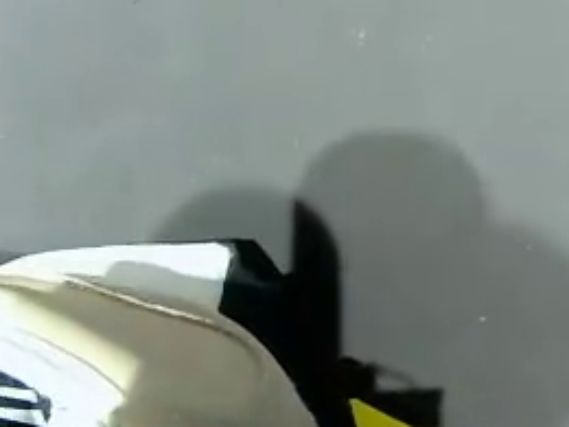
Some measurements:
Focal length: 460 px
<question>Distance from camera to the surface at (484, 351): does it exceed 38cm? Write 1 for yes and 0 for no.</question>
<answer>0</answer>
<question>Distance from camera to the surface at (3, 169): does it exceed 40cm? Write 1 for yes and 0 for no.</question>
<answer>0</answer>
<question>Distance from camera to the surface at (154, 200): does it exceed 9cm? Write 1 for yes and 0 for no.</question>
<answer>1</answer>
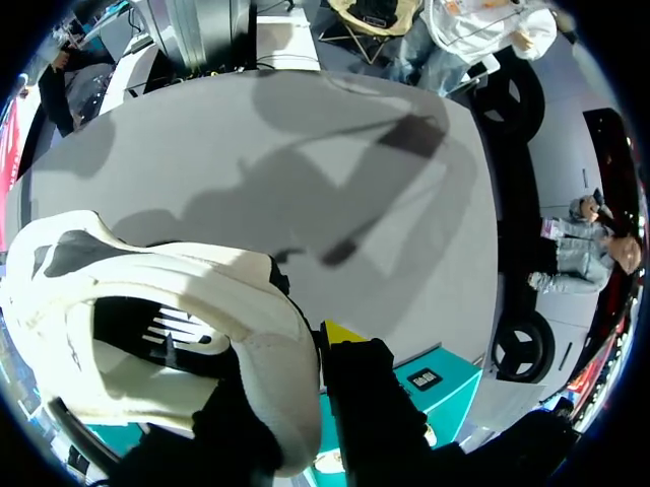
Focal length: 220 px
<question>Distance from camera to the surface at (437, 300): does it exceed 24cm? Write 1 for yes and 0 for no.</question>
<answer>1</answer>
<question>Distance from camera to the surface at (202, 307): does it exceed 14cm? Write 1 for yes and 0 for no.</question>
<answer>0</answer>
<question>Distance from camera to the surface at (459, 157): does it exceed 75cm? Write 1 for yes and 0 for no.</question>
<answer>0</answer>
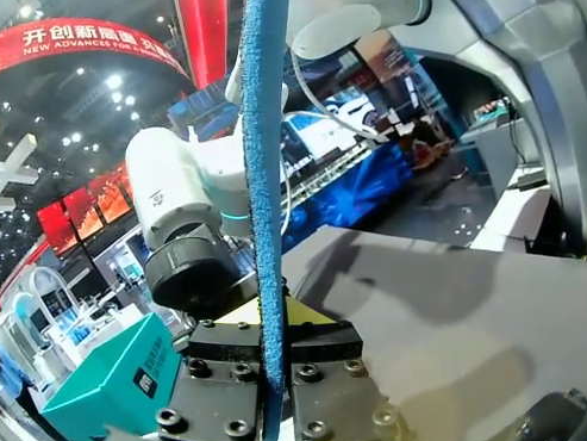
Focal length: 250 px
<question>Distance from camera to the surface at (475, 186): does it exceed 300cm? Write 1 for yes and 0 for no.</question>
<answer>0</answer>
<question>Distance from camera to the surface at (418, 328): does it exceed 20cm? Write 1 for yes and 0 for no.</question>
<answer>1</answer>
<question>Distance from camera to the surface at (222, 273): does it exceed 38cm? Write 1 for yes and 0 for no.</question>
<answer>0</answer>
